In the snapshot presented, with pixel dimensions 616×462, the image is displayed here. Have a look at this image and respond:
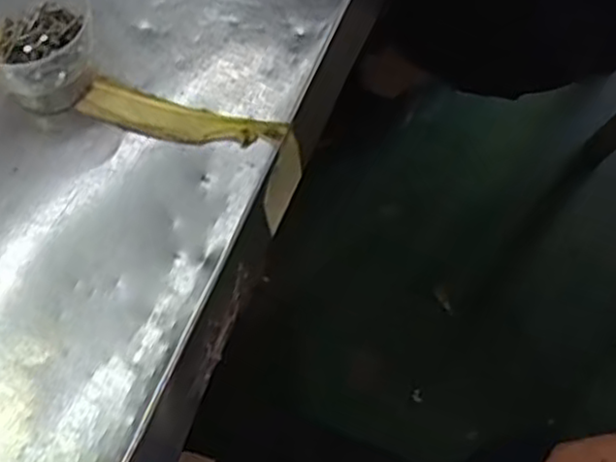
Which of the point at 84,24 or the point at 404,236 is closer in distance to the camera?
the point at 84,24

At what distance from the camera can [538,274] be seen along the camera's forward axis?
47.09 inches

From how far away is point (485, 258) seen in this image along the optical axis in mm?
1208

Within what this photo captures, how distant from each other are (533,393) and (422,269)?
289 millimetres

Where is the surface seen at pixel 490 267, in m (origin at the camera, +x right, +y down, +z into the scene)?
(0.287, 0.059, 1.206)

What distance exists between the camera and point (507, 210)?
1.207 m

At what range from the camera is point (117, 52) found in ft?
1.329

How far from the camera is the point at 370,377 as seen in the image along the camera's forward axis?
40.40 inches

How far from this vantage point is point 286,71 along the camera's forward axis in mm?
400

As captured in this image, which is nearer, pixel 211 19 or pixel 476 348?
pixel 211 19

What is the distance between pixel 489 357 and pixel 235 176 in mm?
728

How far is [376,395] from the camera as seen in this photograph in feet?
3.363

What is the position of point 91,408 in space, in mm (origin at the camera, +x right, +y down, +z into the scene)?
(-97, 80, 323)

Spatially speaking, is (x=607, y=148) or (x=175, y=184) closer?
(x=175, y=184)

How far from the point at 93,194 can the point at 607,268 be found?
99.7cm

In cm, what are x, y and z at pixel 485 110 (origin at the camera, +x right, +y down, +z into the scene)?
(26.9, -18.3, 117.9)

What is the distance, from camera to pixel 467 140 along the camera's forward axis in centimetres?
118.8

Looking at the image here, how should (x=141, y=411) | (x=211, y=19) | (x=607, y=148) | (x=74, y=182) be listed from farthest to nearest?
(x=607, y=148) → (x=211, y=19) → (x=74, y=182) → (x=141, y=411)

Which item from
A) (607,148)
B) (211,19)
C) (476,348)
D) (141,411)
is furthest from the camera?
(607,148)

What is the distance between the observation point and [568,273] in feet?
3.900

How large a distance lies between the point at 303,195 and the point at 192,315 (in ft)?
2.793

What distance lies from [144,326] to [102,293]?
0.027 meters

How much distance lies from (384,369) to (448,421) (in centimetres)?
10.9
